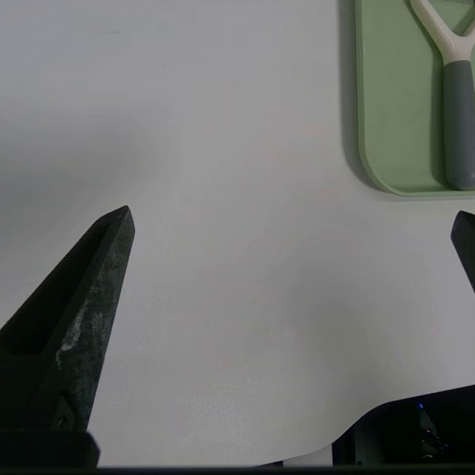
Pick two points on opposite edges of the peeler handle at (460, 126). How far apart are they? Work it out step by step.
True size: about 8.5 cm
Endpoints: (457, 60), (464, 188)
Size in pixels = sqrt((464 - 457)^2 + (188 - 60)^2) = 128 px
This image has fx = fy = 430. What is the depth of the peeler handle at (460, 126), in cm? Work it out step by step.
Depth = focal length * true size / size in pixels = 430 * 8.5 / 128 = 28.6 cm
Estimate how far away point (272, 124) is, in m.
0.262
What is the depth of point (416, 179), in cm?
29.1
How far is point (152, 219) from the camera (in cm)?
24.2
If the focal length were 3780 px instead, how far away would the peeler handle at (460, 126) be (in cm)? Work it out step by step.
Depth = focal length * true size / size in pixels = 3780 * 8.5 / 128 = 251.0 cm
